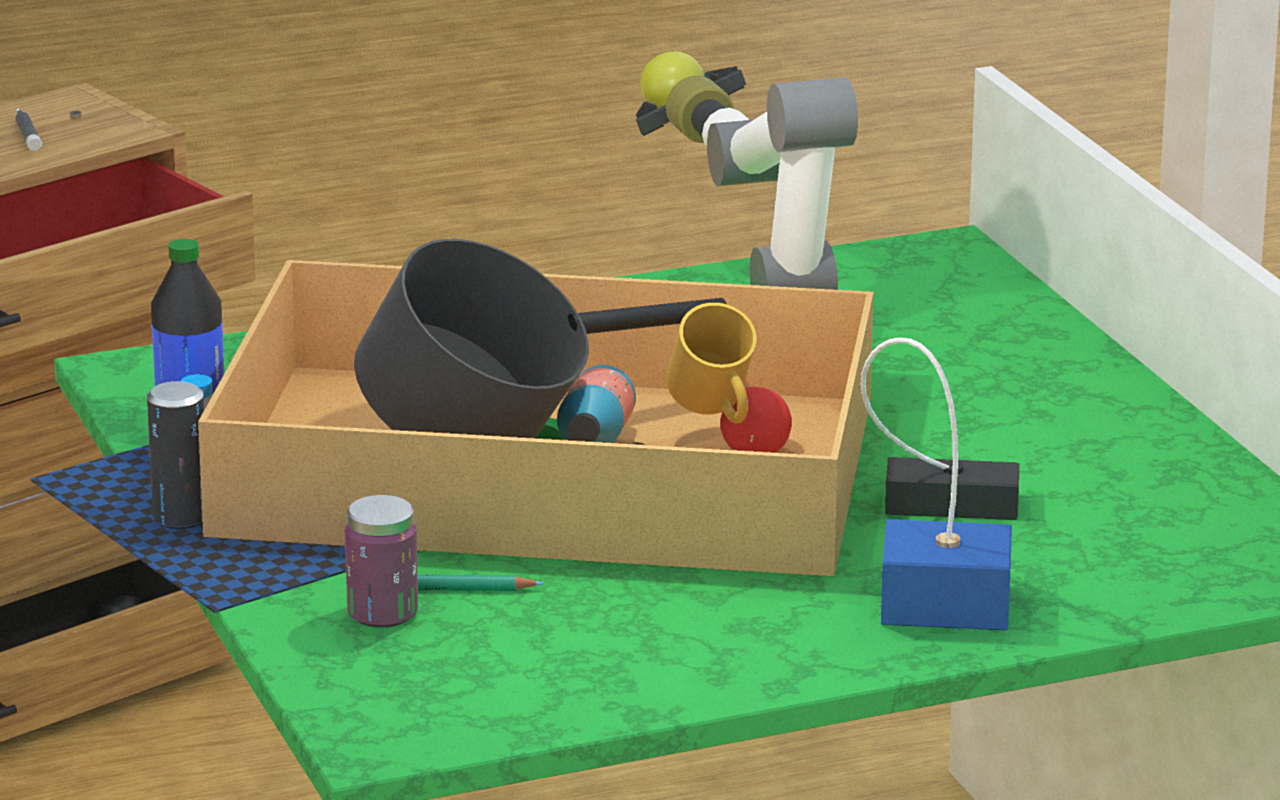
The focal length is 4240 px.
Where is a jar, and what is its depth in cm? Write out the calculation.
Location: (381, 561)
Edges: (379, 495), (383, 627)
Span in the image = sqrt((383 - 379)^2 + (627 - 495)^2) = 132 px
Real span ≈ 12.0 cm
Depth = focal length * real span / span in the image = 4240 * 12.0 / 132 = 385.5 cm
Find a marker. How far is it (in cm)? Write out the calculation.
Location: (474, 582)
Edges: (418, 583), (541, 583)
Span in the image = 541 - 418 = 123 px
Real span ≈ 11.4 cm
Depth = focal length * real span / span in the image = 4240 * 11.4 / 123 = 393.0 cm
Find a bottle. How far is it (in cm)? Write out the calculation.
Location: (597, 405)
Edges: (568, 391), (625, 423)
Span in the image = sqrt((625 - 568)^2 + (423 - 391)^2) = 65 px
Real span ≈ 6.3 cm
Depth = focal length * real span / span in the image = 4240 * 6.3 / 65 = 411.0 cm
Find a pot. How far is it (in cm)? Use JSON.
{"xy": [481, 342], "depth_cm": 420.7}
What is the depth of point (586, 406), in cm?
409.0
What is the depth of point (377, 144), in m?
6.954
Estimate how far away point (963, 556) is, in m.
3.850
